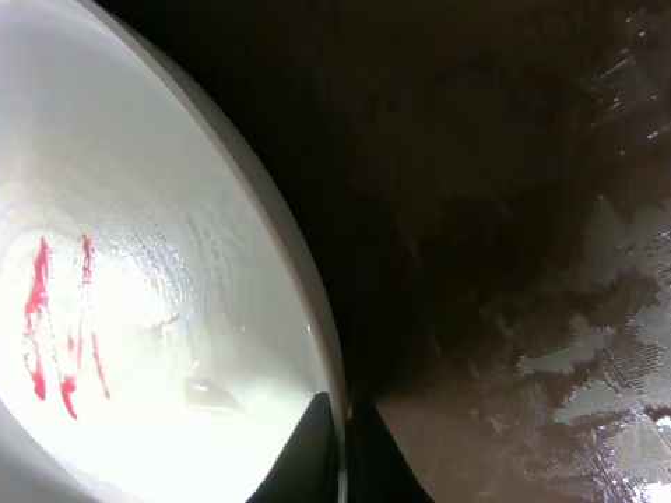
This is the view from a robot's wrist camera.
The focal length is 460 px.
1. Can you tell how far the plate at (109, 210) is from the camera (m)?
0.118 m
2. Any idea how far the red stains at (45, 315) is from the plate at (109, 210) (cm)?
5.5 cm
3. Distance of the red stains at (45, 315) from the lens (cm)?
14.7 cm
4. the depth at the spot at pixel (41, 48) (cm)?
11.1 cm
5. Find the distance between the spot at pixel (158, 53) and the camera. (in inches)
3.8 in
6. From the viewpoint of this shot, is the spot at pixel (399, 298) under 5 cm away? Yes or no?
no
